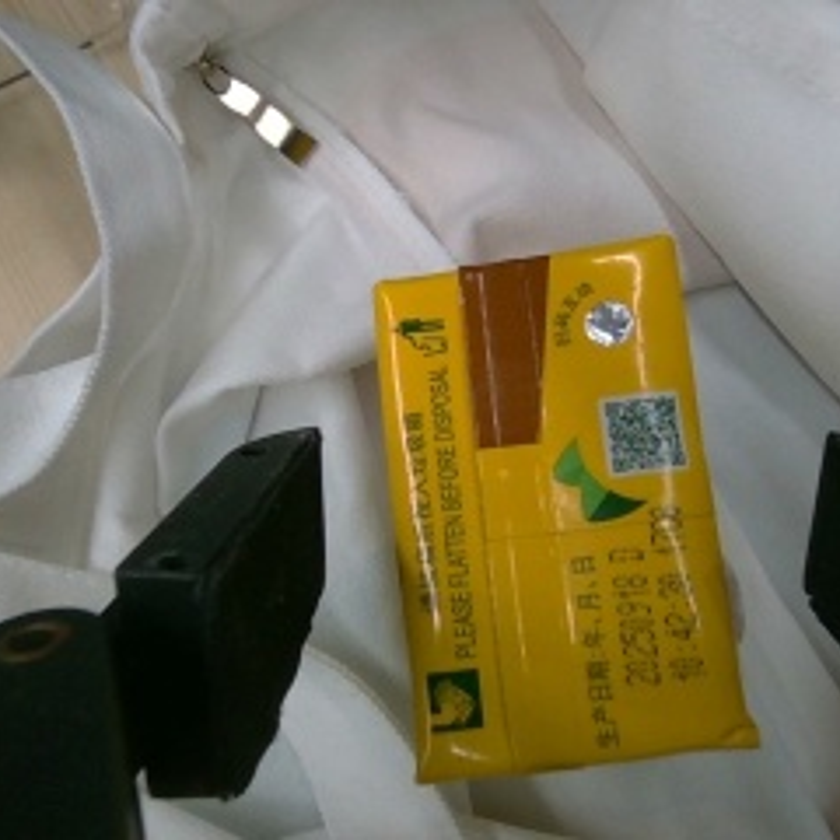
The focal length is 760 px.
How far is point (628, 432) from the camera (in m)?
0.09
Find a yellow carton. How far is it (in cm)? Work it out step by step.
Position in the image: (558, 547)
Endpoints: (526, 261), (587, 761)
Size in the image = √((587 - 526)² + (761 - 261)²) = 504 px
True size ≈ 6.2 cm
Depth = focal length × true size / size in the image = 760 × 6.2 / 504 = 9.3 cm
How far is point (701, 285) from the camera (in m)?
0.21
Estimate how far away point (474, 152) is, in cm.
19.8
